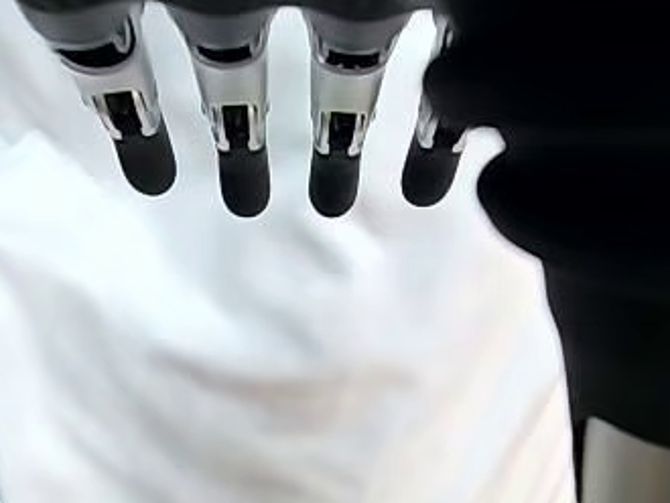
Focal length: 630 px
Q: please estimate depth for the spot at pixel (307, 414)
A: about 272 millimetres
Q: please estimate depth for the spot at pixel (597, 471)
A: about 70 millimetres
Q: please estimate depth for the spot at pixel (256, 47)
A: about 138 millimetres
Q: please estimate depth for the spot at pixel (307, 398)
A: about 270 millimetres
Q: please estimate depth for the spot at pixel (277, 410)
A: about 269 millimetres
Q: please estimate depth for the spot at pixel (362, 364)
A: about 274 millimetres
